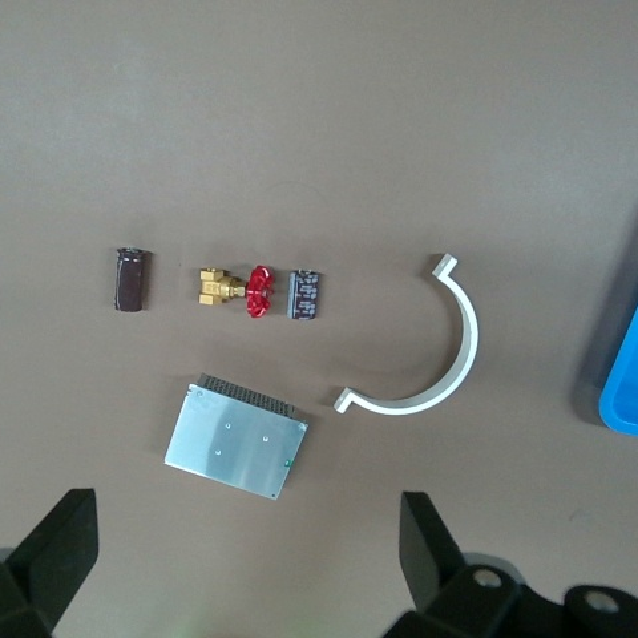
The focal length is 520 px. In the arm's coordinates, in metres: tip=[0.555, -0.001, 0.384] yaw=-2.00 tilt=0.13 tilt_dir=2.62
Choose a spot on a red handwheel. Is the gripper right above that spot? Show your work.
Red handwheel: pixel (259, 289)
Where the gripper would land: (275, 303)
Gap right in the picture ≈ -0.013 m
Gap up in the picture ≈ 0.021 m
Picture right, in the arm's axes = (cos(yaw), sin(yaw)) = (cos(-2.00), sin(-2.00)) = (-0.416, -0.909)
Picture up, in the arm's axes = (-sin(yaw), cos(yaw)) = (0.909, -0.416)
Move = gap right * picture right + gap up * picture up = -0.013 * (-0.416, -0.909) + 0.021 * (0.909, -0.416) = (0.024, 0.003) m
New position = tip + move = (0.555, -0.001) + (0.024, 0.003) = (0.579, 0.002) m
Distance to move = sqrt(0.024^2 + 0.003^2) = 0.024 m
Lined up (within 0.02 m)? 0.024 >= 0.02, so no
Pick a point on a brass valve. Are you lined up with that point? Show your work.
Brass valve: pixel (218, 286)
Where the gripper would land: (275, 303)
Gap right in the picture ≈ -0.055 m
Gap up in the picture ≈ 0.022 m
Picture right, in the arm's axes = (cos(yaw), sin(yaw)) = (cos(-2.00), sin(-2.00)) = (-0.416, -0.909)
Picture up, in the arm's axes = (-sin(yaw), cos(yaw)) = (0.909, -0.416)
Move = gap right * picture right + gap up * picture up = -0.055 * (-0.416, -0.909) + 0.022 * (0.909, -0.416) = (0.043, 0.041) m
New position = tip + move = (0.555, -0.001) + (0.043, 0.041) = (0.598, 0.040) m
Distance to move = sqrt(0.043^2 + 0.041^2) = 0.059 m
Lined up (within 0.02 m)? 0.059 >= 0.02, so no
